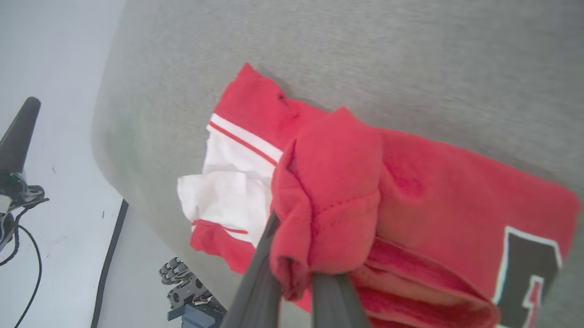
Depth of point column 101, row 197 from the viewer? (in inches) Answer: ~31.0 in
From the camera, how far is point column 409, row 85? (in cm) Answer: ~15.1 cm
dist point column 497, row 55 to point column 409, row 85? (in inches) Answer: ~2.0 in
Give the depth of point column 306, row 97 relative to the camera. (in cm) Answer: ~18.8 cm
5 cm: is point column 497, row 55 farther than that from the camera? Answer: yes
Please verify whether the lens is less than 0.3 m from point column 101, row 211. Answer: no
